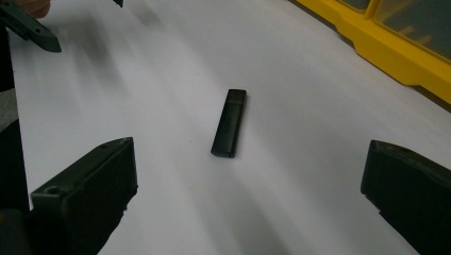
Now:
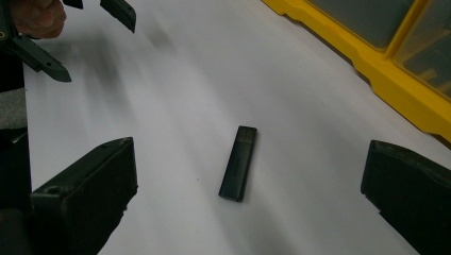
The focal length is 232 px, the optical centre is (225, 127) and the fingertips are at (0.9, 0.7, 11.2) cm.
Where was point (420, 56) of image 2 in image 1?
[398, 15]
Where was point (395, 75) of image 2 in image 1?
[376, 32]
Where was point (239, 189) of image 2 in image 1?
[231, 145]
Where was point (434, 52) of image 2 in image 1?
[411, 11]
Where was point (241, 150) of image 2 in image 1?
[231, 110]
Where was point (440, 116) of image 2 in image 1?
[420, 66]
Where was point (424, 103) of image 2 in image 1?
[405, 56]
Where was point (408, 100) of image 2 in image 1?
[390, 55]
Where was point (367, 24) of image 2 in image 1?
out of view
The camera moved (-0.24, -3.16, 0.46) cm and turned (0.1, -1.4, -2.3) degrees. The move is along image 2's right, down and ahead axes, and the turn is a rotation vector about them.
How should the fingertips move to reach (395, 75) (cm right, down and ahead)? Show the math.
Same point in image 1: (376, 32)
Lens distortion: small
Corrected for the turn = (376, 32) rotated by (-0.1, 1.4, 2.3) degrees = (388, 37)
Shift in y = 37 - 75 = -38 px
Pixels from centre = 37 - 127 = -90 px
Depth = (focal length · move down - pixels from centre · move ahead) / shift = (232 · (-3.16) - (-90) · 0.46) / (-38) = (-733.12 - (-41.4)) / (-38) = -691.72 / (-38) = 18.2 cm
Right of the camera ≈ 13.5 cm
Down from the camera ≈ -4.1 cm
From the fingertips = (right, down, depth) - fingertips = (13.5, -4.1, 18.2) - (0.9, 0.7, 11.2) = (12.6, -4.8, 7.0) cm
Would the fingertips close on that exact spot? no
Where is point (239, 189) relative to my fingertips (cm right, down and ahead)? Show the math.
Same point in image 1: (231, 145)
Lens distortion: small
Corrected for the turn = (231, 145) rotated by (-0.1, 1.4, 2.3) degrees = (236, 146)
Shift in y = 146 - 189 = -43 px
Pixels from centre = 146 - 127 = 19 px
Depth = (focal length · move down - pixels from centre · move ahead) / shift = (232 · (-3.16) - 19 · 0.46) / (-43) = (-733.12 - 8.74) / (-43) = -741.86 / (-43) = 17.3 cm
Right of the camera = (x - centre x) · depth / focal length = (239 - 225) · 17.3 / 232 = 1.0 cm
Down from the camera = (y - centre y) · depth / focal length = (189 - 127) · 17.3 / 232 = 4.6 cm
From the fingertips = (right, down, depth) - fingertips = (1.0, 4.6, 17.3) - (0.9, 0.7, 11.2) = (0.1, 3.9, 6.1) cm
Would the fingertips close on that exact spot? no
